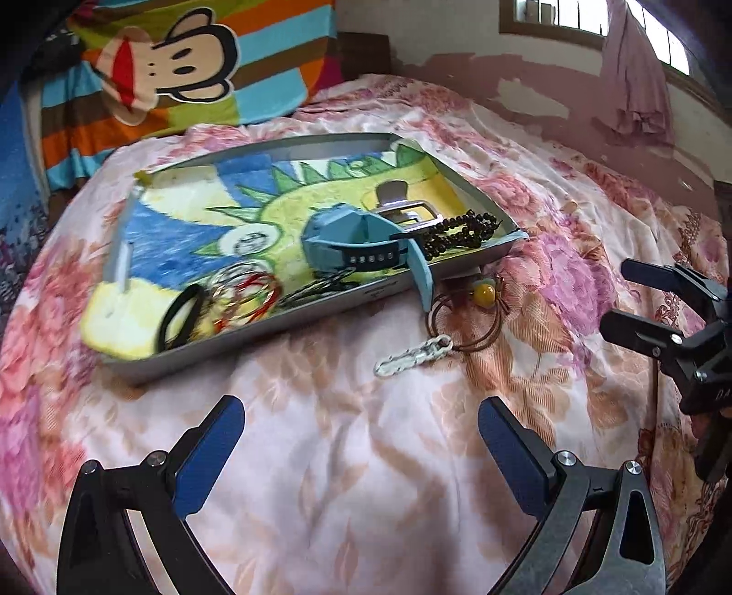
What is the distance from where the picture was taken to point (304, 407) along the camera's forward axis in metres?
0.15

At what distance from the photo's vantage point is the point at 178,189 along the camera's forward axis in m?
0.25

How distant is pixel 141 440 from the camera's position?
0.387 feet

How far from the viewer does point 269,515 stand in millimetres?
110

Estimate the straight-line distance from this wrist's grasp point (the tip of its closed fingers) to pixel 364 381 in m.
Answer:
0.04

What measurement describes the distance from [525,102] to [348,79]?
0.89 metres

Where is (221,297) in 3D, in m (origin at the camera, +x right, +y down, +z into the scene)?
(-0.099, -0.015, 0.182)

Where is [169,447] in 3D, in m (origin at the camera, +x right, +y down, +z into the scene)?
(-0.110, 0.074, 0.122)

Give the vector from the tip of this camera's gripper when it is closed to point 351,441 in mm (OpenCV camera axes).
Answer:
(-5, 31, 10)

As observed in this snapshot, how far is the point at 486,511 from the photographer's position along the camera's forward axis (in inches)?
4.15

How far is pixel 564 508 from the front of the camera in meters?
0.04

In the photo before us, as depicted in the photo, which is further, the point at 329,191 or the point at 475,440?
the point at 329,191

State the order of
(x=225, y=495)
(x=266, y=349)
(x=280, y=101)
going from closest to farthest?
(x=225, y=495) < (x=266, y=349) < (x=280, y=101)

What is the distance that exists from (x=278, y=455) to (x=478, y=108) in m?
1.18

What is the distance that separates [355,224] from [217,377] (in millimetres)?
139

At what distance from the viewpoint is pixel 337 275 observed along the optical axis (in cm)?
18.0

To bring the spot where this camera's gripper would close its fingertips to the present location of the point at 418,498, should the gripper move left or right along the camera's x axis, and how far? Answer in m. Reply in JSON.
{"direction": "right", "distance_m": 0.027}

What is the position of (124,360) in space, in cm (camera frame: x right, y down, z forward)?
(-13.4, 2.3, 11.6)

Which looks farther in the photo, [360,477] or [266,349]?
[266,349]

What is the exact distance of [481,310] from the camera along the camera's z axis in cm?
21.0

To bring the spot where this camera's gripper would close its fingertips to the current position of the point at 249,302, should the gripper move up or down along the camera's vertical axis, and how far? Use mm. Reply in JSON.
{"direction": "up", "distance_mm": 46}

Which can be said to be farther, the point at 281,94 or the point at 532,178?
the point at 281,94

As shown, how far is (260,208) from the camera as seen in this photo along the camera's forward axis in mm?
246

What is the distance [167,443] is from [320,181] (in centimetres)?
28.4

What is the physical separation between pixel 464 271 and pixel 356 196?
13.6 centimetres

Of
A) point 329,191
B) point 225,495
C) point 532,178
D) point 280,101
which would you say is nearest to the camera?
point 225,495

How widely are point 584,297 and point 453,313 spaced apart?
13.7 centimetres
